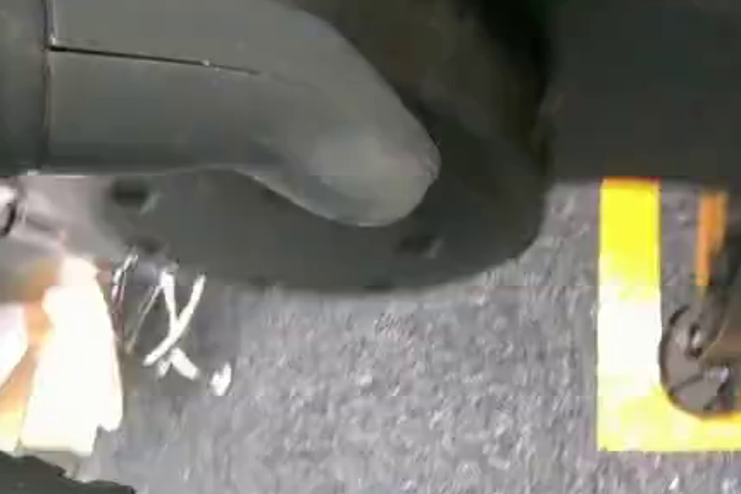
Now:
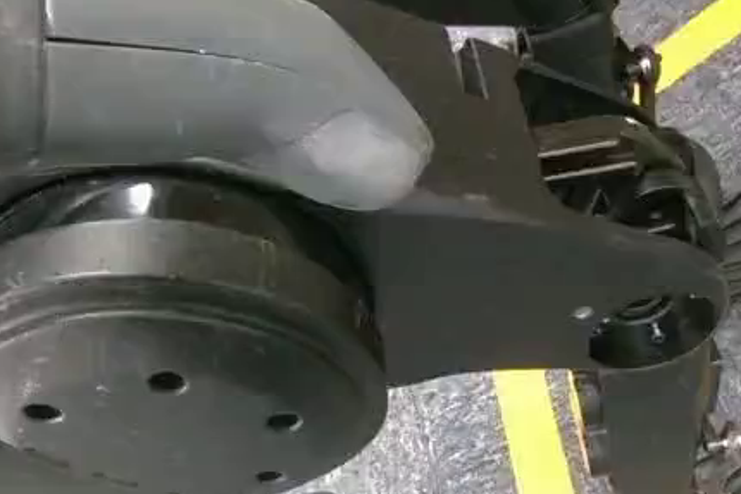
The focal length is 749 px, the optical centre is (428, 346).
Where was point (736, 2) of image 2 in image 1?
out of view
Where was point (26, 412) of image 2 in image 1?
[101, 187]
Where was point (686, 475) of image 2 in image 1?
out of view
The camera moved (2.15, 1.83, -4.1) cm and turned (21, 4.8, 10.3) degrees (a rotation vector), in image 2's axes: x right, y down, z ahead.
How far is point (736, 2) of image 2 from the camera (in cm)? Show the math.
Match in image 1: out of view, so can't triangulate
Depth ≈ 78.3 cm
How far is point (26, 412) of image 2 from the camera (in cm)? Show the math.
Match in image 1: (101, 187)
Lens distortion: small
Without the rotation = (101, 187) rotated by (-21, -4.8, -10.3) degrees = (22, 533)
Disparity in y = 533 - 412 = 121 px
Pixels from centre = 533 - 346 = 187 px
Depth = (focal length * move down - pixels from centre * move ahead) / disparity = (749 * 1.83 - 187 * (-4.1)) / 121 = (1370.67 - (-766.7)) / 121 = 2137.37 / 121 = 17.7 cm
